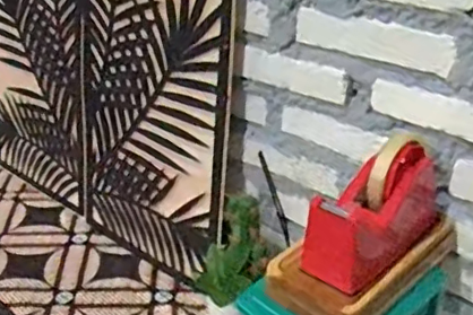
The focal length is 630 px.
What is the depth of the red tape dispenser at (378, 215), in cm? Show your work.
Edge pixels: (302, 270), (435, 168)
True size ≈ 16.3 cm
Size in pixels = sqrt((435 - 302)^2 + (270 - 168)^2) = 168 px
Depth = focal length * true size / size in pixels = 630 * 16.3 / 168 = 61.1 cm
